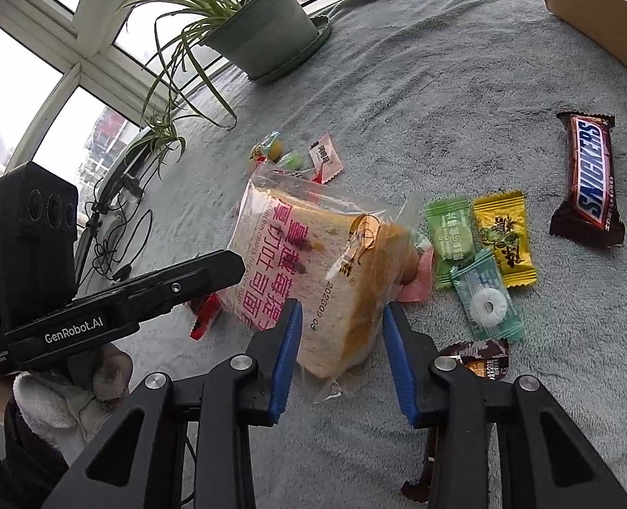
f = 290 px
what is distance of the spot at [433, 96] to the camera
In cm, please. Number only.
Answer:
17.2
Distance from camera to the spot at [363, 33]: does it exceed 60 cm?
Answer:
no
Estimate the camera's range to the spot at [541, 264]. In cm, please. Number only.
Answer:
10.4
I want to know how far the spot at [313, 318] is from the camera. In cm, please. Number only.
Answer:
12.4
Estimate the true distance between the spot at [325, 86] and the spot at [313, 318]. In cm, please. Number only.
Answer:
23.9
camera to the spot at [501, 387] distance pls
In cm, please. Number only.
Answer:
6.5
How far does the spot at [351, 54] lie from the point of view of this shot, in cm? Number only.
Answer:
25.6
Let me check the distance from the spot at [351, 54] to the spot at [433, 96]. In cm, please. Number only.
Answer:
14.0
